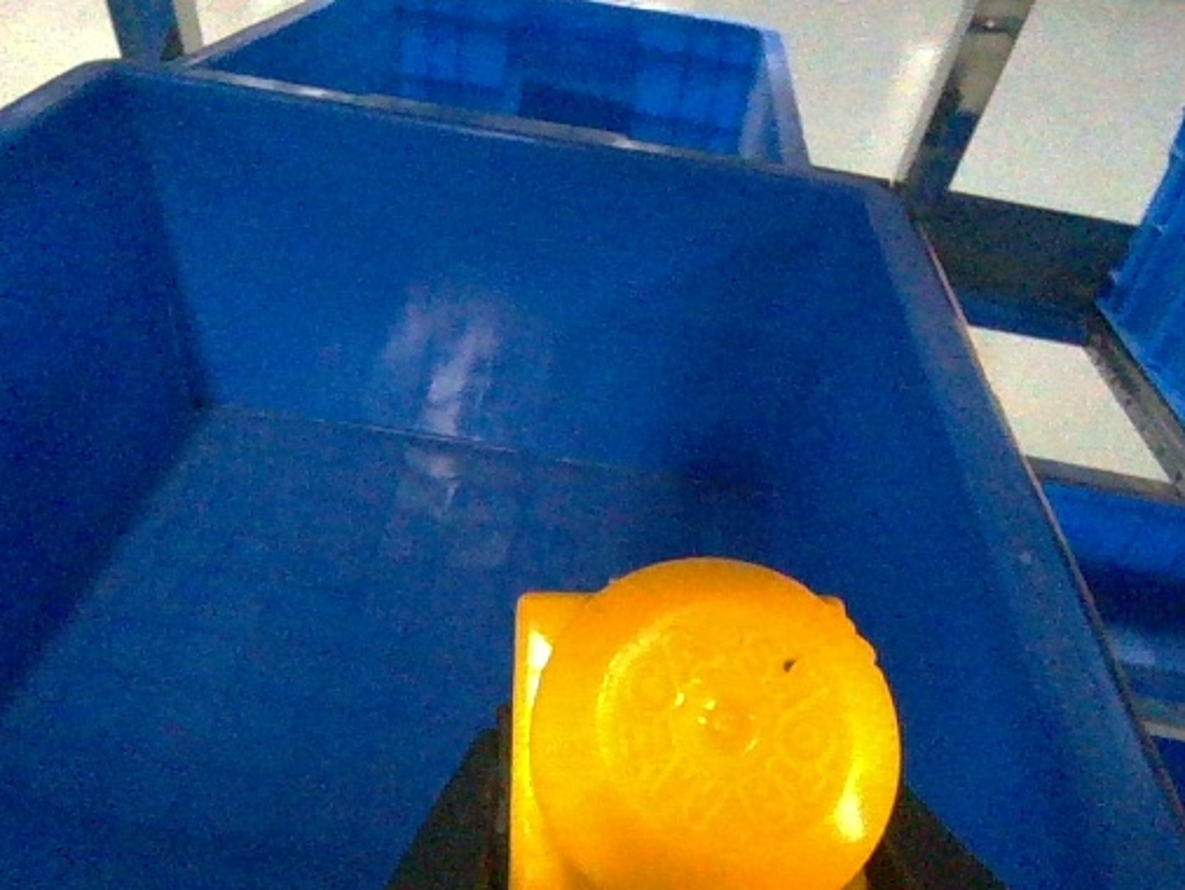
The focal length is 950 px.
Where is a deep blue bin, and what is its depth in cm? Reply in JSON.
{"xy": [663, 78], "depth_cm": 79.9}
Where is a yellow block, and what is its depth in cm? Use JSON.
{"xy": [706, 750], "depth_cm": 6.7}
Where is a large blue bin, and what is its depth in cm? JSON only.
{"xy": [211, 415], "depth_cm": 50.9}
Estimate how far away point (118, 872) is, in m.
0.323
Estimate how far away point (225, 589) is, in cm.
42.2
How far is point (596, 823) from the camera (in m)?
0.067
